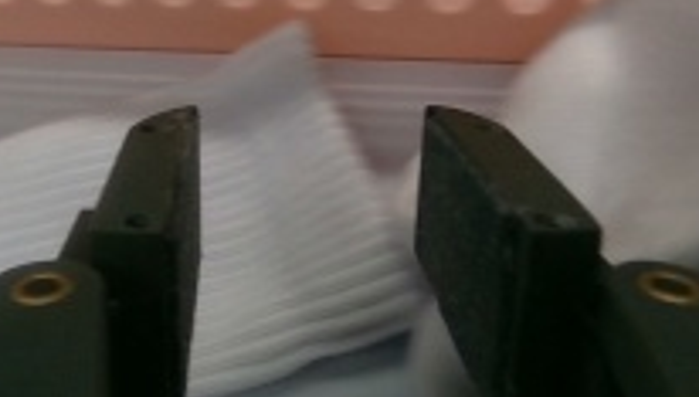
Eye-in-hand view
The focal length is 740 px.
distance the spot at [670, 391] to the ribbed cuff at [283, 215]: 8.5cm
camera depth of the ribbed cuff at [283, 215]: 13.7cm
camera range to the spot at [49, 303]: 6.5cm
